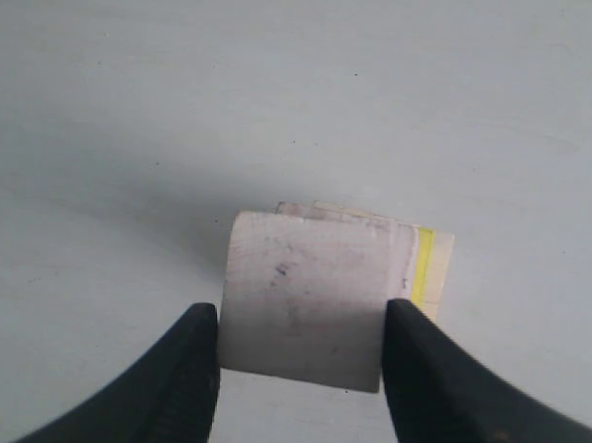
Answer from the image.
Input: From where this photo was taken, how far away is pixel (589, 324)? Roughly is fine. Use a full sentence.
Output: The depth of pixel (589, 324) is 12 in.
Input: From where this photo was taken, how far away is the smallest cube at pixel (309, 296)? Roughly is fine. Use a full sentence.
Output: The depth of the smallest cube at pixel (309, 296) is 5 in.
Input: From where this photo was taken, how far away is pixel (411, 249)? Roughly is fine. Use a full sentence.
Output: The depth of pixel (411, 249) is 6 in.
Input: From where this photo was taken, how far away is pixel (433, 264)? Roughly is fine. Use a full sentence.
Output: The depth of pixel (433, 264) is 10 in.
Input: From where this photo was taken, how far away is pixel (192, 226)? Roughly is fine. Use a full sentence.
Output: The depth of pixel (192, 226) is 15 in.
Input: From where this photo was taken, how far away is pixel (576, 165)? Roughly is fine. Use a full sentence.
Output: The depth of pixel (576, 165) is 12 in.
Input: What's the camera's distance to pixel (125, 131)? Roughly is fine. Use a full sentence.
Output: The z-distance from the camera to pixel (125, 131) is 16 in.
